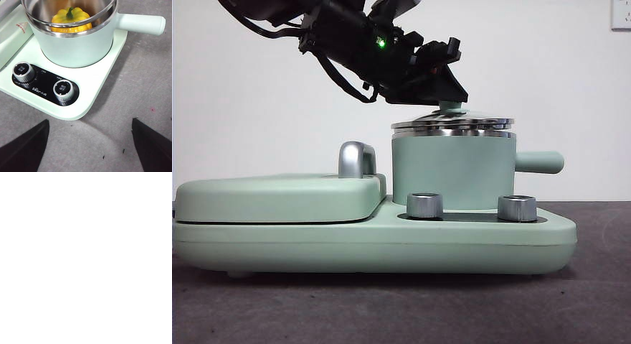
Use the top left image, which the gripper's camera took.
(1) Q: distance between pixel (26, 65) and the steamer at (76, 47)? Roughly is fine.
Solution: 10 cm
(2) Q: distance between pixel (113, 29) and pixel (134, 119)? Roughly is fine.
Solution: 20 cm
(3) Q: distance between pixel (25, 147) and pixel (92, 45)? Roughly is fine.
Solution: 21 cm
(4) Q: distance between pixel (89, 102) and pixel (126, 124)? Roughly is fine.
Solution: 9 cm
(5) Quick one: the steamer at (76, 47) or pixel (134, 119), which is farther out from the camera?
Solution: the steamer at (76, 47)
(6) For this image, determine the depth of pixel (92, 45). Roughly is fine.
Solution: 26 cm
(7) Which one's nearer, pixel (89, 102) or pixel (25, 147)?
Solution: pixel (25, 147)
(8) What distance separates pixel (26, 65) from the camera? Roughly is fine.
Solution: 29 cm
